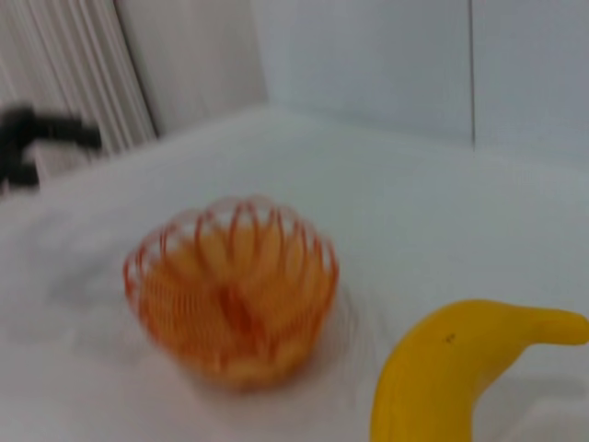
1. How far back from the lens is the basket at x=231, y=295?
about 381 mm
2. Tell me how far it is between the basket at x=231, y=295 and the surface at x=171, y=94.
about 1359 mm
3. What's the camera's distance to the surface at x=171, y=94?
about 1630 mm
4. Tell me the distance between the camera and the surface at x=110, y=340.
about 375 mm
